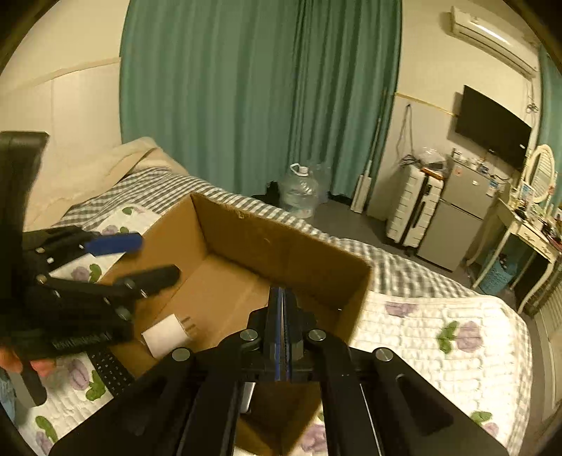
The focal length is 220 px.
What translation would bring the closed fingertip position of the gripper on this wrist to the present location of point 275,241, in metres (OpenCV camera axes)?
(-0.007, -0.031, 0.100)

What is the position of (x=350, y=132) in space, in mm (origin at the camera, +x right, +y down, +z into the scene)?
(628, -931, 1736)

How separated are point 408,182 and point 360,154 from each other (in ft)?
2.260

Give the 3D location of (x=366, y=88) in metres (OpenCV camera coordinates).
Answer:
(0.750, -1.291, 1.471)

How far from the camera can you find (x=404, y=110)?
4.431ft

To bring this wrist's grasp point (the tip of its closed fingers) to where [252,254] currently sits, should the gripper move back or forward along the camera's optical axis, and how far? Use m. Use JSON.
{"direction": "forward", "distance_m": 0.138}

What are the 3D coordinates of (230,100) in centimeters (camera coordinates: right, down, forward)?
(-33.4, -90.5, 121.8)

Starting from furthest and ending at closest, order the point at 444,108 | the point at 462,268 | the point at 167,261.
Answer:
the point at 462,268
the point at 444,108
the point at 167,261

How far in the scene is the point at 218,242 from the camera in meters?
0.282

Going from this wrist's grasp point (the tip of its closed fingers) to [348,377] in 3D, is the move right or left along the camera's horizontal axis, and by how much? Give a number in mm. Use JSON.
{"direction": "right", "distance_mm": 20}

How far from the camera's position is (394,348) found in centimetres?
21.5

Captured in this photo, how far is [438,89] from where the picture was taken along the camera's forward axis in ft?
3.550

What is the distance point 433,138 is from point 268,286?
1830 mm

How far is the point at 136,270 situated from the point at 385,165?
6.382 feet

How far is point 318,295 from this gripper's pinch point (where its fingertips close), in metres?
0.143

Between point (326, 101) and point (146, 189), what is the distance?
184.7 cm

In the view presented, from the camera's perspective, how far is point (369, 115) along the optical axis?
1.582 m

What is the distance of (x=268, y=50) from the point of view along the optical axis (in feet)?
4.033

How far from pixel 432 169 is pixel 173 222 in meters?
1.546

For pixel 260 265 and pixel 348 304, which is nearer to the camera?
pixel 348 304

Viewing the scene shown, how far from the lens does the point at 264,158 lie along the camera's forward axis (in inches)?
71.79

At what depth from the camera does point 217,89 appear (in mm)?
1087

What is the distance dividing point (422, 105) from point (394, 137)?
0.406 meters

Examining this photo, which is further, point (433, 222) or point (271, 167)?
point (271, 167)

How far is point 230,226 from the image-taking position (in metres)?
0.247

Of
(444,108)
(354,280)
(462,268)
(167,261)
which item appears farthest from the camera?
(462,268)
